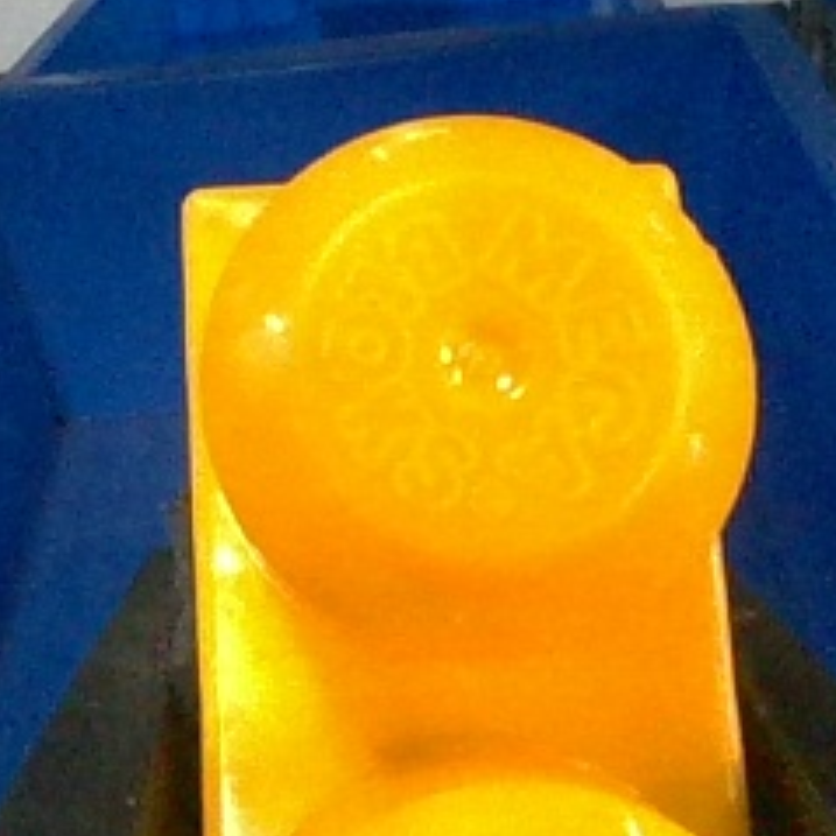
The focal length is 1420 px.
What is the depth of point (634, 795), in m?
0.072
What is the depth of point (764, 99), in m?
0.508
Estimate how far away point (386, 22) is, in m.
1.010
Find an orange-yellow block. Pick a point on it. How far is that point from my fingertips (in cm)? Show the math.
Where the fingertips would meet: pixel (412, 610), depth ≈ 10.0 cm
Orange-yellow block: pixel (470, 365), depth ≈ 6.7 cm
Forward = object depth − fingertip depth = 6.7 − 10.0 = -3.3 cm
Right of the fingertips ≈ 0.0 cm
Down from the fingertips ≈ -1.9 cm
Distance = √(forward² + right² + down²) = √((-3.3)² + 0.0² + (-1.9)²) = 3.8 cm
